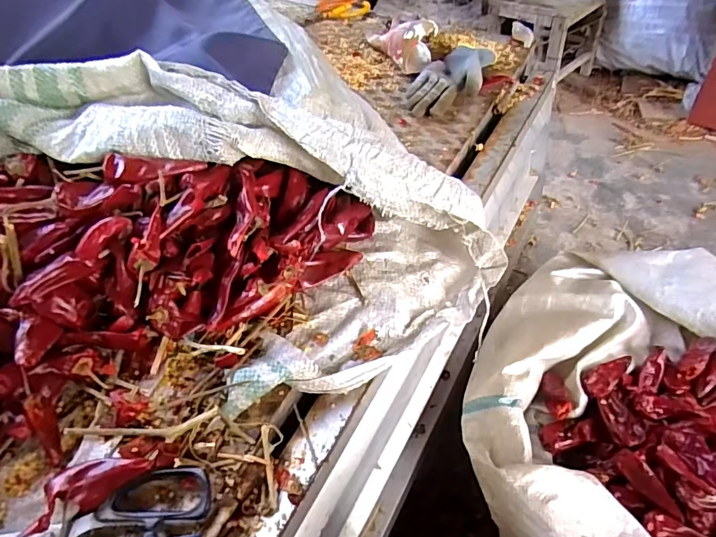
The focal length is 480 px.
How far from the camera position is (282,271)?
42.7 cm

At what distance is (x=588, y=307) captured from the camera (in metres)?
0.671

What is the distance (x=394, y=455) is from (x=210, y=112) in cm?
43.7

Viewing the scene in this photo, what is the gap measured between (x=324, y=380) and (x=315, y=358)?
29 millimetres

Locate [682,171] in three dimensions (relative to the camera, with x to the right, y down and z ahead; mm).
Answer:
(851, -253, 1214)

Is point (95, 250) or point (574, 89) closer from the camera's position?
point (95, 250)

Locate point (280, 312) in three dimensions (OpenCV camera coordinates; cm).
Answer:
(-7.1, 4.0, 44.6)

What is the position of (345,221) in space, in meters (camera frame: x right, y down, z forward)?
(-0.012, -0.048, 0.484)

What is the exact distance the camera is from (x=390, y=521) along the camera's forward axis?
0.606m

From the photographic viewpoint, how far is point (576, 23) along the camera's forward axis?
1.284 m

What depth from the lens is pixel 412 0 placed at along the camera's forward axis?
1663 mm

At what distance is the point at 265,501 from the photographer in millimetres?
361

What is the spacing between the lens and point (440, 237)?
0.518m

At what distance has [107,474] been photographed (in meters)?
0.342

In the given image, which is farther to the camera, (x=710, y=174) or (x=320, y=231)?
(x=710, y=174)

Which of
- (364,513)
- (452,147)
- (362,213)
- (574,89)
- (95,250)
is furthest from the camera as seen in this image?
(574,89)

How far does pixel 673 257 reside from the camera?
26.59 inches

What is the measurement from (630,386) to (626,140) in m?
0.947

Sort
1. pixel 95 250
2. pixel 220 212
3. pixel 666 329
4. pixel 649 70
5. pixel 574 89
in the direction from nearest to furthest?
1. pixel 95 250
2. pixel 220 212
3. pixel 666 329
4. pixel 649 70
5. pixel 574 89

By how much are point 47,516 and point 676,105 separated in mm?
1598

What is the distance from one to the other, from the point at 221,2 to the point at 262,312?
1.347 feet

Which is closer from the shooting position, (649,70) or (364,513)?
(364,513)

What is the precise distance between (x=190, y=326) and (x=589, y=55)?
1.473 meters
